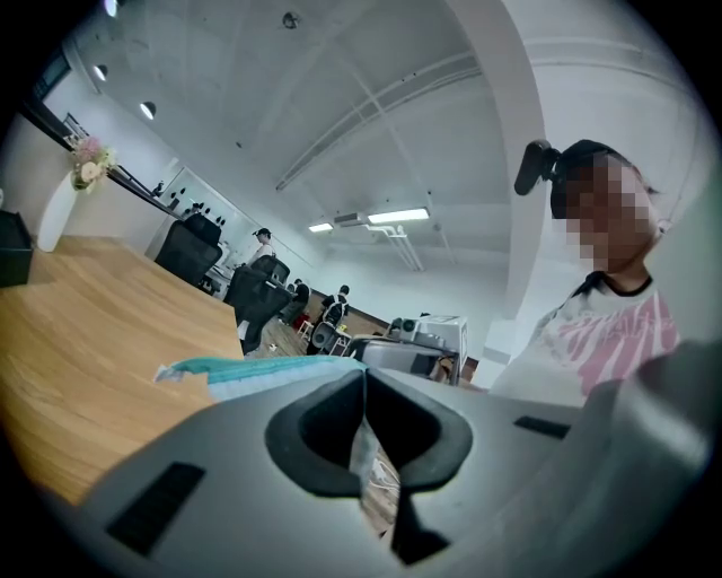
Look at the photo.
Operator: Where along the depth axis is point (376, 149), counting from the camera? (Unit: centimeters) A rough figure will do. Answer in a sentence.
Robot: The camera sees point (376, 149) at a depth of 230 cm.
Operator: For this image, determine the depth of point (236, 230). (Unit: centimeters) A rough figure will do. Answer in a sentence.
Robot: The z-distance from the camera to point (236, 230) is 467 cm.
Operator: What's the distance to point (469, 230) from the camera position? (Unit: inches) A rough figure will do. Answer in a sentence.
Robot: Point (469, 230) sits 102 in from the camera.
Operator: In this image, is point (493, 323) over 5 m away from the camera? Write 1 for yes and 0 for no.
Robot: 0
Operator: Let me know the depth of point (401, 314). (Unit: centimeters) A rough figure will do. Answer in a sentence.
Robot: Point (401, 314) lies at roughly 346 cm from the camera.
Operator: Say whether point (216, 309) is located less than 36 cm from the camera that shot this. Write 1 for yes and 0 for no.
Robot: 0
